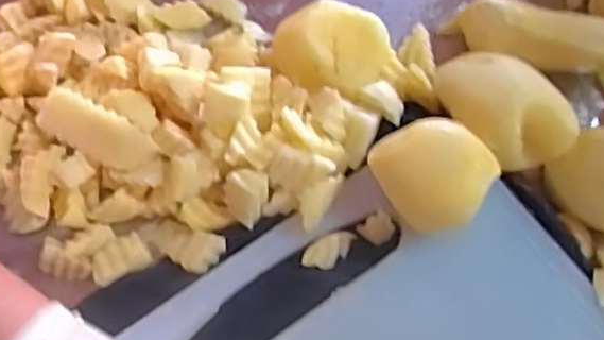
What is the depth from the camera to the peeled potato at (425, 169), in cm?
36.7
